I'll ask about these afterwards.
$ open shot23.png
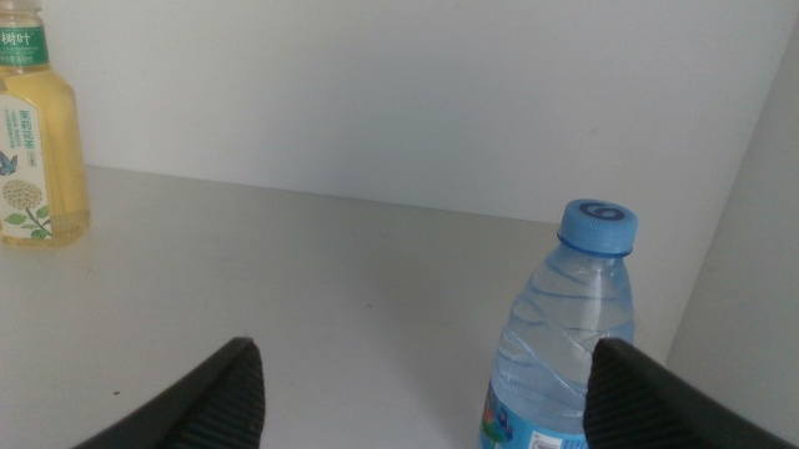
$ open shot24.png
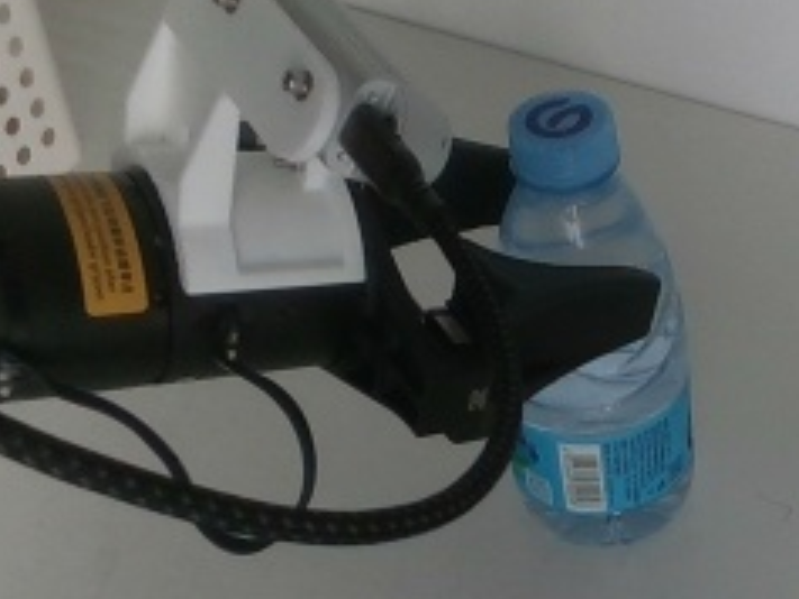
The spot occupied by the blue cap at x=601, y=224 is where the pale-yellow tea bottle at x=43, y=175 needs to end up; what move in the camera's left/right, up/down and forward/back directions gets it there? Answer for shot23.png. right by 36.8 cm; down by 3.9 cm; back by 22.0 cm
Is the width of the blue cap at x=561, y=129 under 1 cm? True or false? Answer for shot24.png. false
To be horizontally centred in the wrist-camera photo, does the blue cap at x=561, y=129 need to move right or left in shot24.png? left
